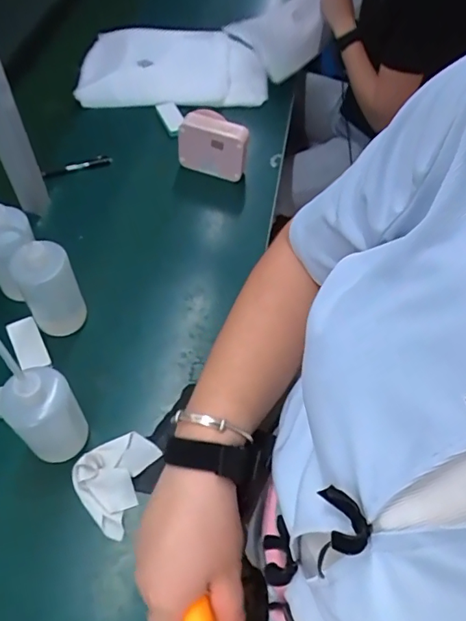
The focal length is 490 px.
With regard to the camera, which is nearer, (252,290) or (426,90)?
(426,90)

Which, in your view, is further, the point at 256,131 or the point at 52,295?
the point at 256,131

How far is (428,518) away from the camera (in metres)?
0.23

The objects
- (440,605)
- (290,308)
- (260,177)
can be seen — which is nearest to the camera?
(440,605)

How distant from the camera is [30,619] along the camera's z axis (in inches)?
21.46

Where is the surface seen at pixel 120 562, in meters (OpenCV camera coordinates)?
(-0.135, 0.302, 0.584)

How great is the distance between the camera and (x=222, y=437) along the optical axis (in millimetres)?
353

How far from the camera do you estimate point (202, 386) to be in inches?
15.37

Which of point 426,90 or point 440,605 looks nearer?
point 440,605

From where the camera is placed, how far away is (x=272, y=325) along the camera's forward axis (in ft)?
1.29

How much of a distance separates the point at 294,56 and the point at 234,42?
0.434 ft

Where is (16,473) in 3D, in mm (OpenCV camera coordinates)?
(-283, 214, 640)

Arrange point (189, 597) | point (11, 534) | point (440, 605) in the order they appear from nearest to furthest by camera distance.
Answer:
point (440, 605) < point (189, 597) < point (11, 534)

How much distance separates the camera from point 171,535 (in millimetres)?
330

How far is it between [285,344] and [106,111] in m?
0.84

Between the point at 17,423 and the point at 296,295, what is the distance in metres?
0.34

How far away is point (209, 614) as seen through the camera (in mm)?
326

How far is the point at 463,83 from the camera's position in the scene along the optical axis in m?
0.27

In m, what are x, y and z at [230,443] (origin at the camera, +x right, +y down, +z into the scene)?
(-0.002, 0.096, 0.353)

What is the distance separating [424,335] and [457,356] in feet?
0.07

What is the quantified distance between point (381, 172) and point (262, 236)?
2.381 ft

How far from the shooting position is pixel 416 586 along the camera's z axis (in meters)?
0.23

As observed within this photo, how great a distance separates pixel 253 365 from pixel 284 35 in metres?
0.89
